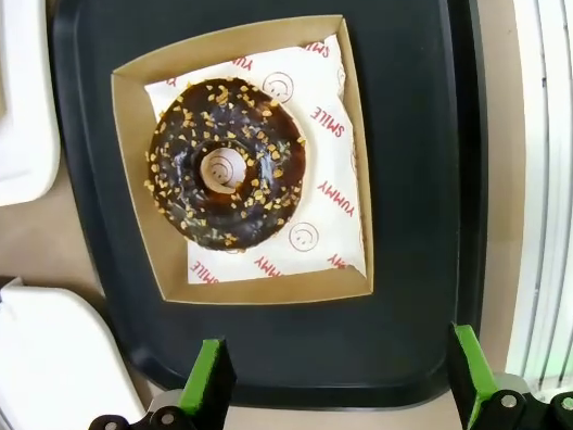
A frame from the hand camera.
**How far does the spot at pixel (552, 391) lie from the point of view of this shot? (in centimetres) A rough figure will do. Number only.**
38

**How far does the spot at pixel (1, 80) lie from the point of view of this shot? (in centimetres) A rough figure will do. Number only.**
25

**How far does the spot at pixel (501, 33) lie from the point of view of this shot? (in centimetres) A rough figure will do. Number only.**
18

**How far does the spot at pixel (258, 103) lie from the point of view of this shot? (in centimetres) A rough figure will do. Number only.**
19

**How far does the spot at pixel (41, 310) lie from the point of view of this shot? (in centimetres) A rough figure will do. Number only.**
29

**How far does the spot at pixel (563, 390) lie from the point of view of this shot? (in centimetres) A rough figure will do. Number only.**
38

